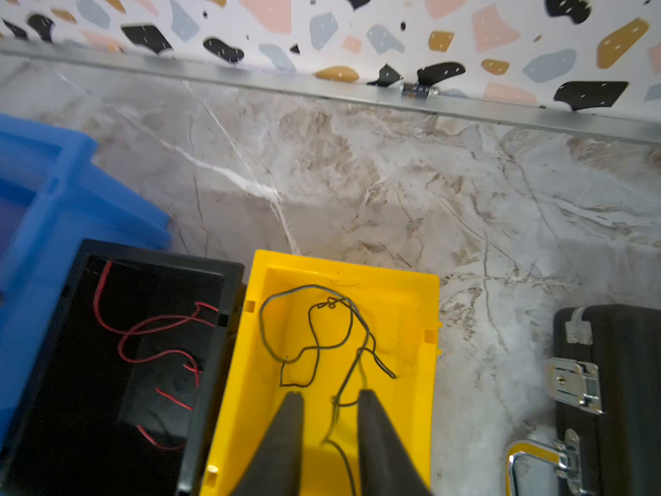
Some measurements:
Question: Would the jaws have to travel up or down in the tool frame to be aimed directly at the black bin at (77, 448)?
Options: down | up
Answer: down

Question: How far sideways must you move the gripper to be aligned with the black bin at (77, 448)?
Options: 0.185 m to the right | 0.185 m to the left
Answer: 0.185 m to the left

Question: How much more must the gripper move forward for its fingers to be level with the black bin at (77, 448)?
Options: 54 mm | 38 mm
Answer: 54 mm

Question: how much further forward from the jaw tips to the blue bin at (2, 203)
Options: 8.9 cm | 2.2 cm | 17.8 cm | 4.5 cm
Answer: 17.8 cm

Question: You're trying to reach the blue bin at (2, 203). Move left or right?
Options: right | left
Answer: left

